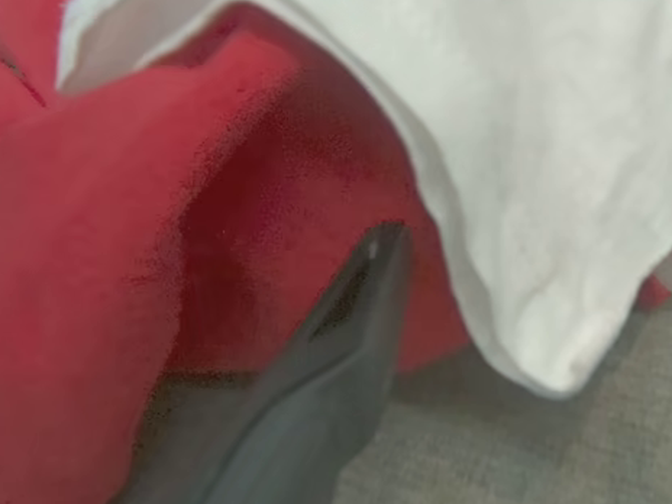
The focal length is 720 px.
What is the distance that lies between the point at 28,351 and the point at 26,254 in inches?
0.53

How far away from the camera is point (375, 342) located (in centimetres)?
9.1

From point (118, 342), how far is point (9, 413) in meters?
0.020

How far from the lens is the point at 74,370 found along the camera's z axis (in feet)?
0.362

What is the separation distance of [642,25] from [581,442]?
8.0 cm

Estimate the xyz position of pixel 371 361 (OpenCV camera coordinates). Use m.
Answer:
(0.004, 0.013, 0.089)

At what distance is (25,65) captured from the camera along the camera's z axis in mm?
211

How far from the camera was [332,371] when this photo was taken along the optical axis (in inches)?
3.34

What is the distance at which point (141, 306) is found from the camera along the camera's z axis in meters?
0.107

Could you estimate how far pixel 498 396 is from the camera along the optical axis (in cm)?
14.3

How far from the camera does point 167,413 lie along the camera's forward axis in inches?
6.14

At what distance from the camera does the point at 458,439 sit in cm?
13.8

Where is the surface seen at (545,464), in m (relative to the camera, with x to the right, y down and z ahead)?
(0.038, 0.040, 0.131)

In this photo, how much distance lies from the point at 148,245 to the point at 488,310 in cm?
4.5

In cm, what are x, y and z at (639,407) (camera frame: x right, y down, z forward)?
(5.9, 3.2, 13.4)

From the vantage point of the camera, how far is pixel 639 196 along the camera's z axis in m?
0.114
